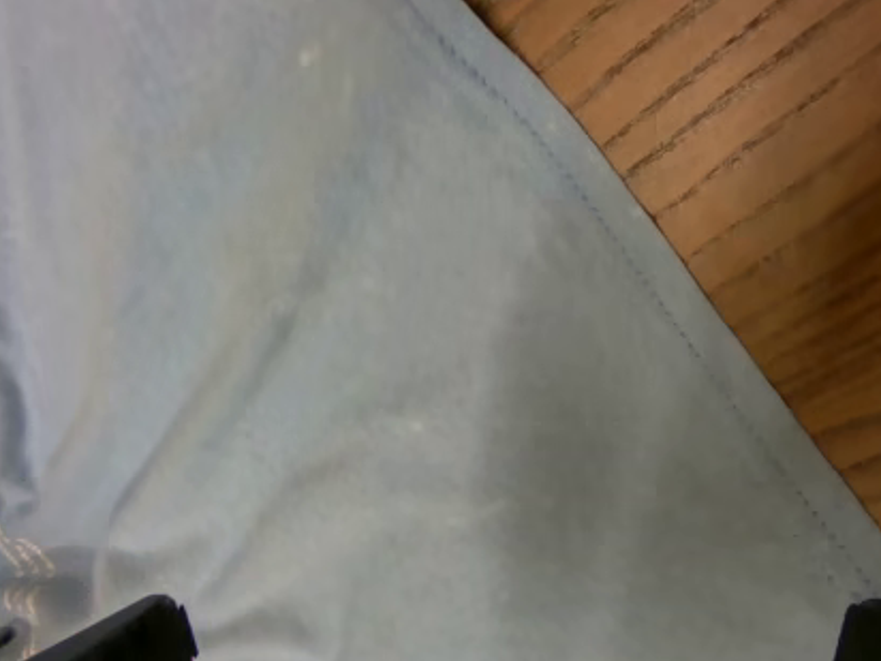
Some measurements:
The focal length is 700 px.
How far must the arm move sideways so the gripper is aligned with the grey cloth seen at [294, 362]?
63 millimetres left
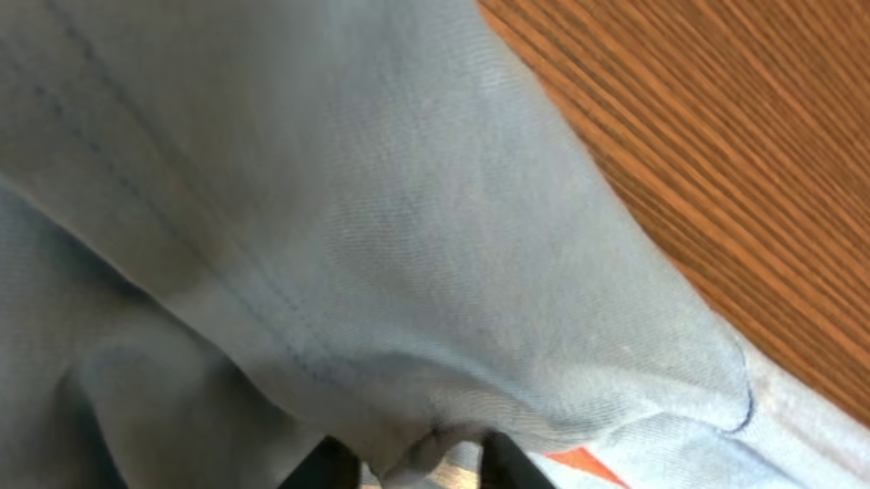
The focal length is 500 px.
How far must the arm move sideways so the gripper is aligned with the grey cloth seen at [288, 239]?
22 millimetres left
